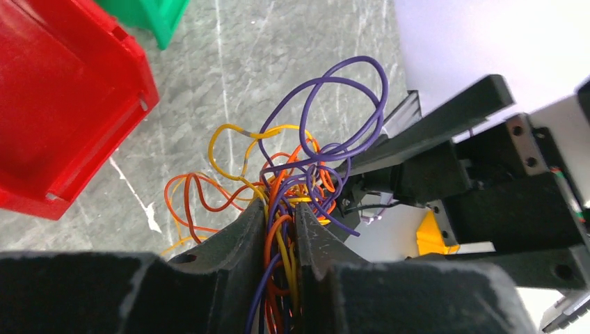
Would the gripper have to move left or right to meet the red plastic bin at column 78, row 90?
=> From what I can see, left.
Looking at the image, is the green plastic bin at column 154, row 15 situated on the gripper's left or right?
=> Confirmed: left.
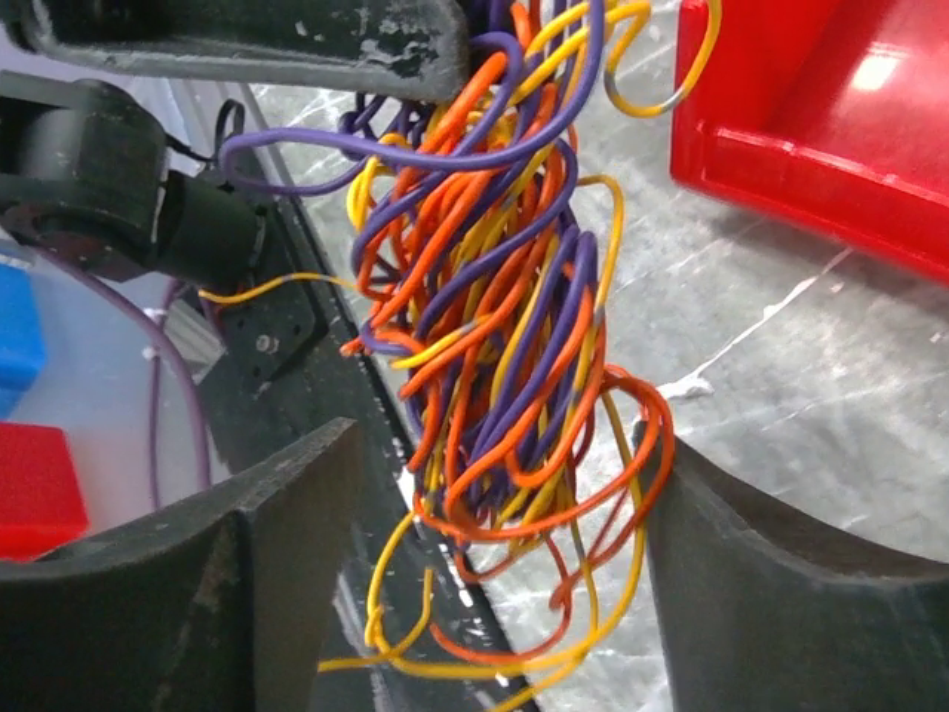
Would the gripper have to move left or right to meet the red plastic bin at column 906, row 122?
=> From what I can see, right.
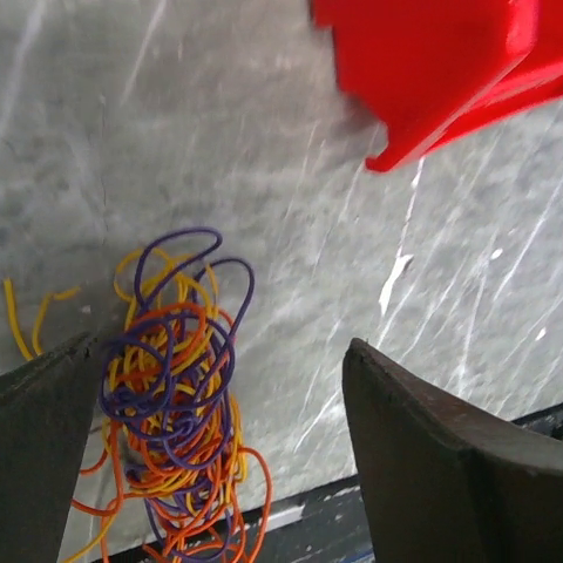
Would the gripper have to move left or right to meet the red plastic bin at column 448, row 65?
=> From what I can see, right.
